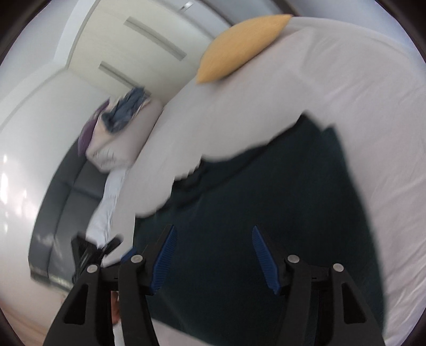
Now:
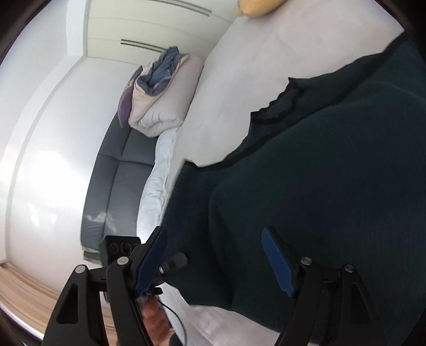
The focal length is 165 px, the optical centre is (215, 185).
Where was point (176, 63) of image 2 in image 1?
[138, 105]
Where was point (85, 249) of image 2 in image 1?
[32, 269]
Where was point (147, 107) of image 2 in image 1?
[105, 142]
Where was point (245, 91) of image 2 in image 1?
[178, 156]
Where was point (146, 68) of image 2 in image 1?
[111, 103]
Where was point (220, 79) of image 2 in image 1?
[168, 134]
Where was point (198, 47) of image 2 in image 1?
[164, 89]
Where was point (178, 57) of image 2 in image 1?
[141, 99]
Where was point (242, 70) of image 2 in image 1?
[183, 133]
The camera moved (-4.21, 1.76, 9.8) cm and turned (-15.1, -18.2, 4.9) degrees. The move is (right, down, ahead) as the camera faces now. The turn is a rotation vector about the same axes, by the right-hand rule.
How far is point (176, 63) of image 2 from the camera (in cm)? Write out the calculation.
Match in image 1: (138, 105)
Lens distortion: too large to triangulate
Depth ≈ 92.8 cm
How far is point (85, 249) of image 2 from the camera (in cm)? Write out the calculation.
Match in image 1: (32, 269)
Lens distortion: too large to triangulate
Depth ≈ 107.7 cm
